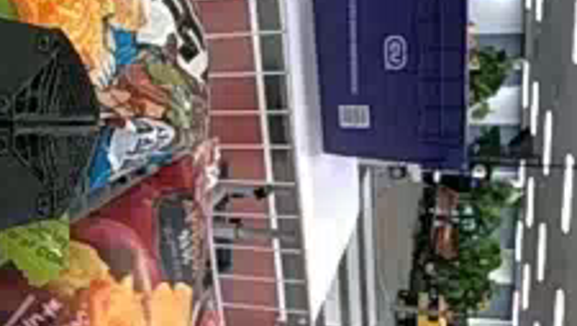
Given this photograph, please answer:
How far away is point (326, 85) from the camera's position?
4.181 ft

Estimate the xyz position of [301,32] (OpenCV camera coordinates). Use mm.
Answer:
(27, -276, 1154)

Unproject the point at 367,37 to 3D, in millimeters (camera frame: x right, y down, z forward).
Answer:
(173, -274, 1192)

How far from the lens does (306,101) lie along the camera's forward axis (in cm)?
118.8

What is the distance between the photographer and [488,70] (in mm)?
9192

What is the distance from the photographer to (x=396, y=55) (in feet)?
3.892

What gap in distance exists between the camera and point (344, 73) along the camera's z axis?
4.085ft

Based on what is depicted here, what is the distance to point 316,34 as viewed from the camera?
1236mm

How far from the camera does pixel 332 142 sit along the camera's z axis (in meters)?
1.326

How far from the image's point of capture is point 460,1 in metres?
1.094

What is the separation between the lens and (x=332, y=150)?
133.2 centimetres
